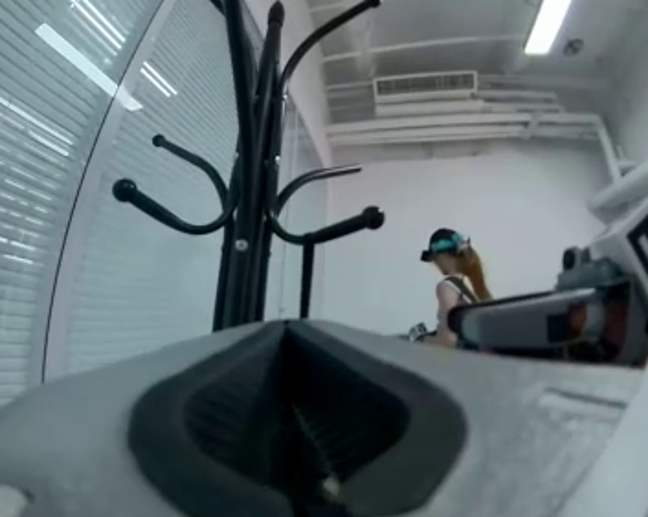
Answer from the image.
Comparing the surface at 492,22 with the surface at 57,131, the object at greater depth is the surface at 492,22.
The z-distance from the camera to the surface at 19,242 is 28 cm.
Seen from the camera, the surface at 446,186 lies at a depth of 258 cm.
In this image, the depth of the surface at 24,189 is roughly 28 cm.
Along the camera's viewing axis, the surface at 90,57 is 32 cm out.
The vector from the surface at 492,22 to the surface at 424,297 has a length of 244 cm.
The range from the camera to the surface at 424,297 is 240 cm.
